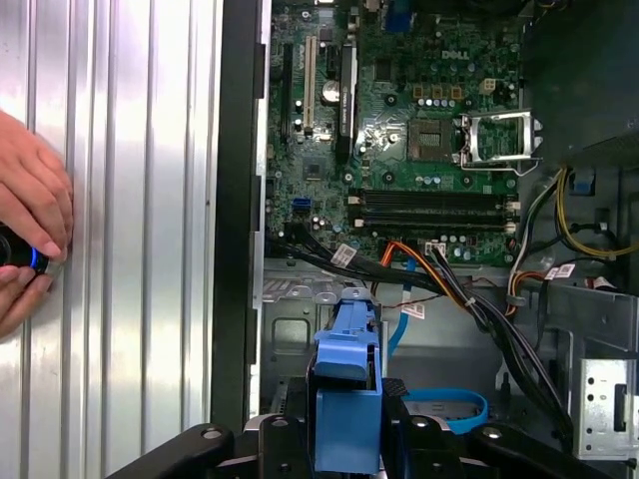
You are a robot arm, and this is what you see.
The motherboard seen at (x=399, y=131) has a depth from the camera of 38 centimetres.
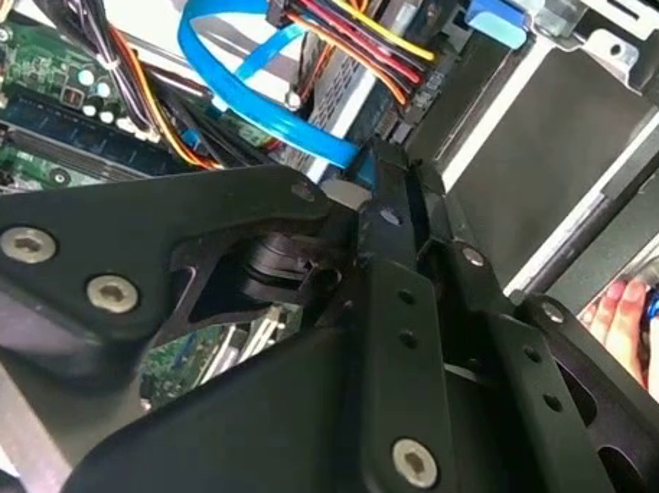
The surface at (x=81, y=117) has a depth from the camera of 31 centimetres.
